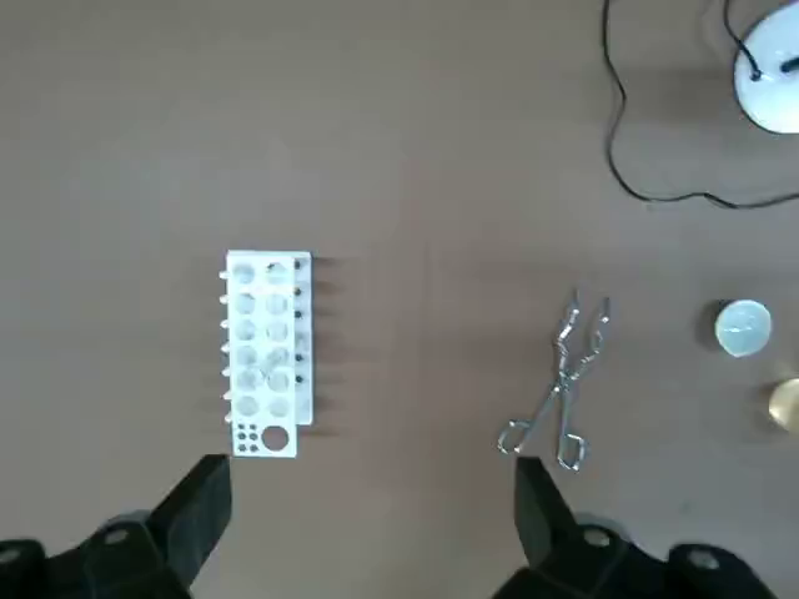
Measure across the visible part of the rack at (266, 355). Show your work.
Real size ≈ 22.8 cm
Opposite edges: (266, 251), (268, 457)
Size in pixels = √((268 - 266)² + (457 - 251)²) = 206 px
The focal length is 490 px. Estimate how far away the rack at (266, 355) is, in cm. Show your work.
Depth = focal length × real size / size in pixels = 490 × 22.8 / 206 = 54.2 cm
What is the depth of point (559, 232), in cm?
58.6
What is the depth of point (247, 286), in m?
0.50
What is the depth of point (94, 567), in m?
0.09
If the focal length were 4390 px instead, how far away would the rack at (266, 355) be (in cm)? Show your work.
Depth = focal length × real size / size in pixels = 4390 × 22.8 / 206 = 485.9 cm
